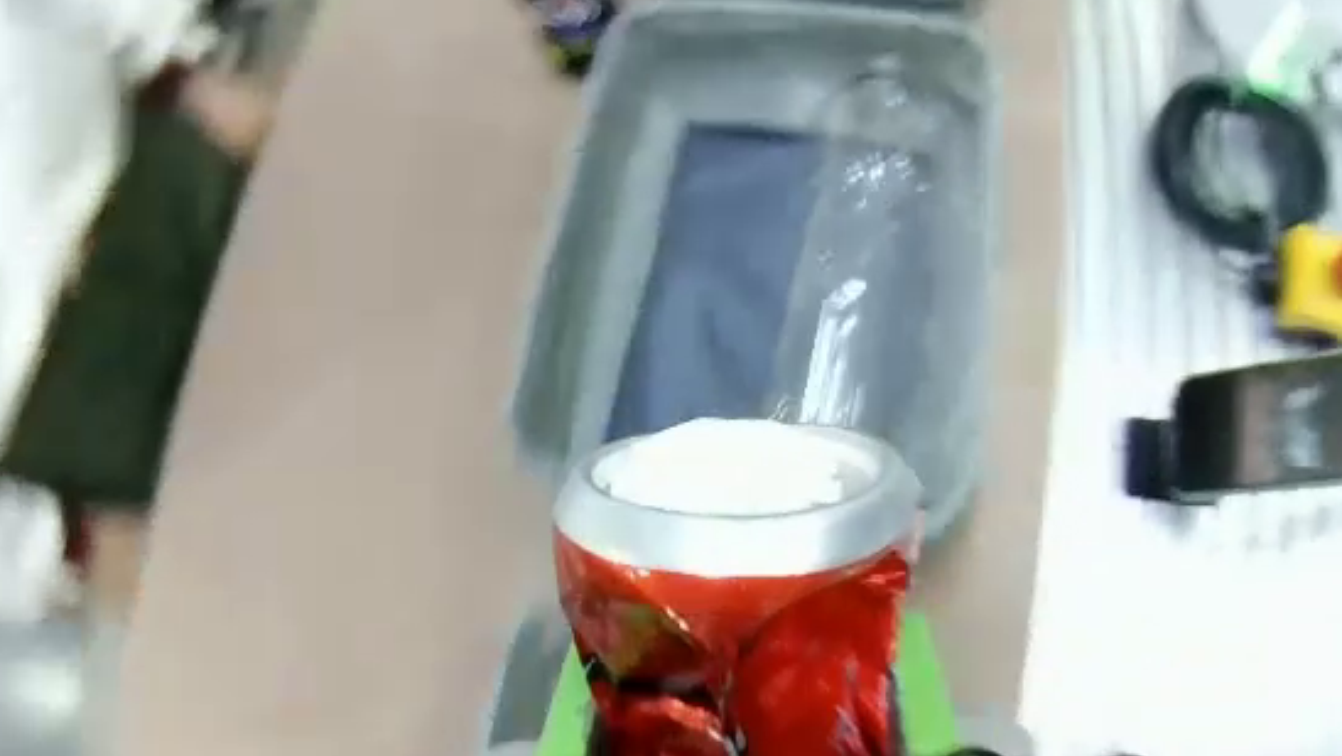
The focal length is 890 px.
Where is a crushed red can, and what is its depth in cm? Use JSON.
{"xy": [729, 551], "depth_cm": 10.4}
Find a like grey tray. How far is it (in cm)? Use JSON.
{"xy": [685, 65], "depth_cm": 52.0}
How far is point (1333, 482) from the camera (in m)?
0.38
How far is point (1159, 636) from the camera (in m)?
0.52
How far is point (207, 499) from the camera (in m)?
0.60
